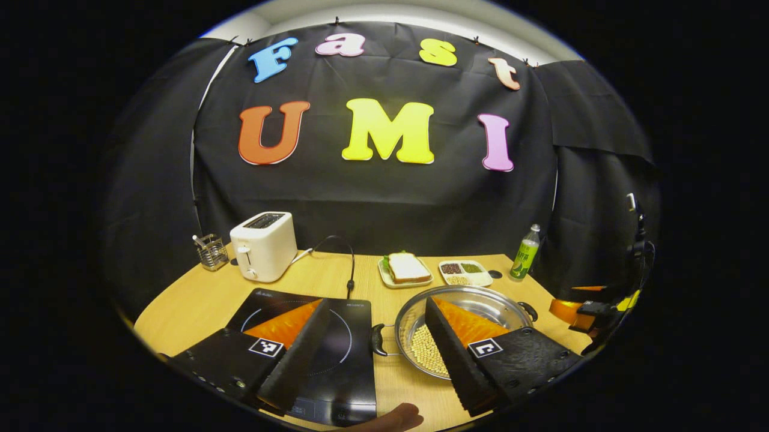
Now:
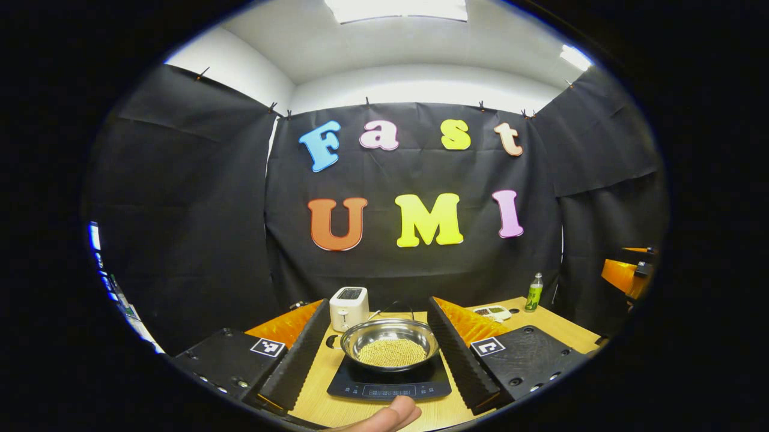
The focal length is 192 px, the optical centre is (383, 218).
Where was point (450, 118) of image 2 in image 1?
[434, 38]
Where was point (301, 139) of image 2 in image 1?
[251, 57]
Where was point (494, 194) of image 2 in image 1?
[480, 116]
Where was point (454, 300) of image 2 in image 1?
[414, 245]
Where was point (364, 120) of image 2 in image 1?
[327, 34]
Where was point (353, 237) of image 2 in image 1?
[286, 146]
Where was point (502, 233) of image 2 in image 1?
[486, 162]
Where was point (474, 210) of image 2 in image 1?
[452, 128]
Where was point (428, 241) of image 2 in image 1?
[384, 155]
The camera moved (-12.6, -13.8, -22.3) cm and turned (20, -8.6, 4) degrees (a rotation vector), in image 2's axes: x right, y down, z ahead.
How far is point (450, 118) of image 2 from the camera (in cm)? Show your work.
In image 1: (434, 38)
Lens distortion: too large to triangulate
Depth ~ 104.3 cm
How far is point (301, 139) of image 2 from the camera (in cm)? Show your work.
In image 1: (251, 57)
Lens distortion: too large to triangulate
Depth ~ 103.5 cm
